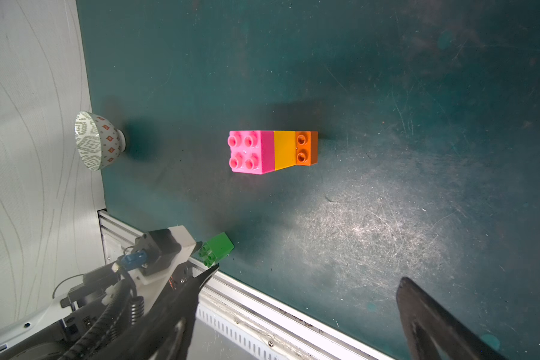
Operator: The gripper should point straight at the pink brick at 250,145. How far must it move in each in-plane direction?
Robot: 3.3 cm to the left and 3.9 cm up.
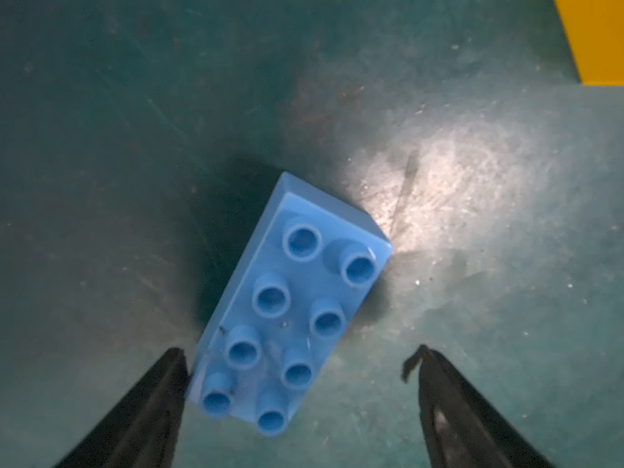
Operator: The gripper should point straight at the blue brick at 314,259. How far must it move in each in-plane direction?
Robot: 0.3 cm to the right and 3.6 cm up.
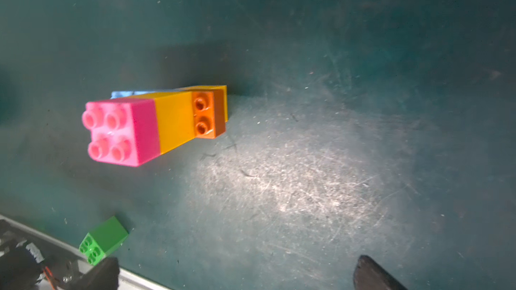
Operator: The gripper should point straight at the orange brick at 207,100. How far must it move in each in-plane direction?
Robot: 1.8 cm to the left and 3.2 cm up.
